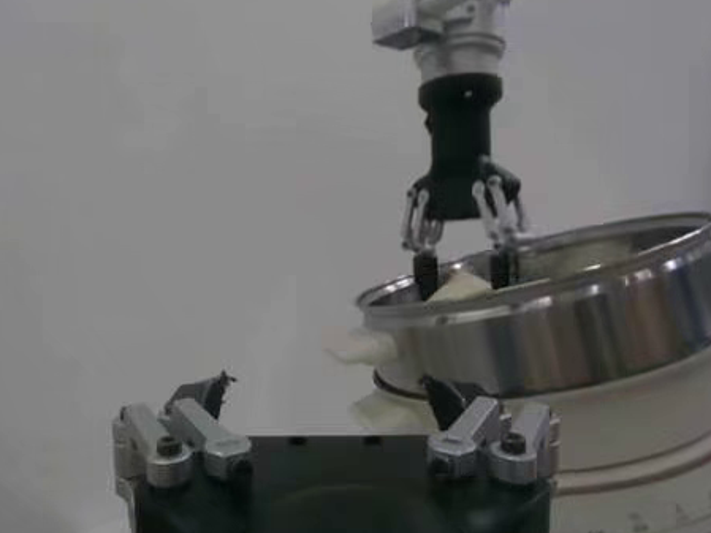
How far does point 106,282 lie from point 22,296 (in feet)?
0.336

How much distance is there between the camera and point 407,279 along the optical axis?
1.784 feet

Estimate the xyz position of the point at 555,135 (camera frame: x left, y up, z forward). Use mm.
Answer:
(-315, 210, 868)

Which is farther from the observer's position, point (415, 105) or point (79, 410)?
point (415, 105)

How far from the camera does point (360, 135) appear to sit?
759 millimetres

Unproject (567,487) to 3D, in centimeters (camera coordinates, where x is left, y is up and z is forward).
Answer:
(-12.8, -13.4, 33.0)

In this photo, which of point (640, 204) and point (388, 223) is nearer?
point (388, 223)

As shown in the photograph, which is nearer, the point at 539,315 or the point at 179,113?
the point at 539,315

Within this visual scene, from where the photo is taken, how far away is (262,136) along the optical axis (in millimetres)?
712

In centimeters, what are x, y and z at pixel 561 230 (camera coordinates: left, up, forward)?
(-32.5, 5.8, 86.9)

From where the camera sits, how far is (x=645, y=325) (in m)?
0.323

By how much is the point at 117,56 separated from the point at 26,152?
0.172 meters

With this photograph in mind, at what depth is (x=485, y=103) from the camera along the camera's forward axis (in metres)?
0.429

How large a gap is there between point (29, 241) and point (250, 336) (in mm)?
310

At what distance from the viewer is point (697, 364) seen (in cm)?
33.2

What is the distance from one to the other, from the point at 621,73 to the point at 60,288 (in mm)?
930

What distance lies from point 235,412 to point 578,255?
1.533 feet

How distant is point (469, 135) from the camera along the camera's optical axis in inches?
16.78

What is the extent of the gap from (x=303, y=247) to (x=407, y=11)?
0.390 metres

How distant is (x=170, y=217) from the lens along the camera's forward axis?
671 mm

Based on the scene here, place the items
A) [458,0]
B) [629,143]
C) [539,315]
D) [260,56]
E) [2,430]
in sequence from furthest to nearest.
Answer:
[629,143]
[260,56]
[2,430]
[458,0]
[539,315]

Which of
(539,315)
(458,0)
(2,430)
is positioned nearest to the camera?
(539,315)

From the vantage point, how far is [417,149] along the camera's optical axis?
0.790 metres
